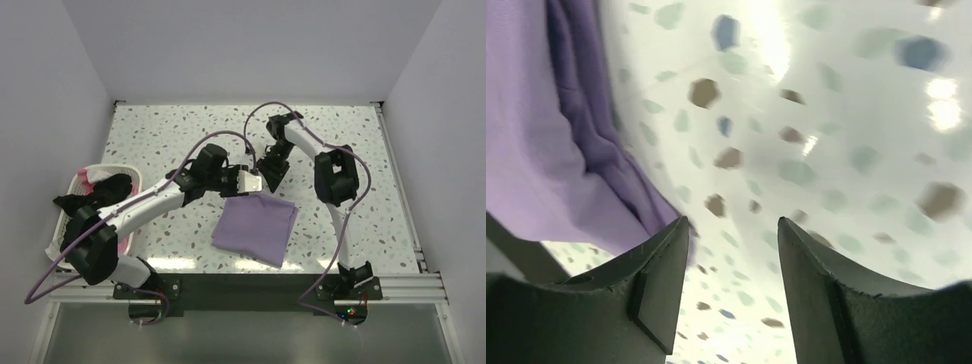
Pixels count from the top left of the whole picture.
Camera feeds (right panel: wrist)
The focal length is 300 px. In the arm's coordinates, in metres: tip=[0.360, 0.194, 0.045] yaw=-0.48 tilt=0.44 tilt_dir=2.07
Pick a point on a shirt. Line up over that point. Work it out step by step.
Shirt: pixel (548, 152)
Going straight down, the gripper lands at: (756, 181)
Offset right in the image ≈ -0.087 m
Offset up in the image ≈ 0.033 m
Image right, in the arm's axes = (cos(yaw), sin(yaw)) = (cos(-0.48), sin(-0.48)) = (0.887, -0.462)
Image up, in the arm's axes = (-sin(yaw), cos(yaw)) = (0.462, 0.887)
Move = offset right × image right + offset up × image up = -0.087 × (0.887, -0.462) + 0.033 × (0.462, 0.887) = (-0.062, 0.069) m
New position = tip + move = (0.360, 0.194) + (-0.062, 0.069) = (0.298, 0.263) m
Distance to move = √((-0.062)² + 0.069²) = 0.093 m
Lined up to begin with (within 0.02 m)? 0.093 ≥ 0.02, so no
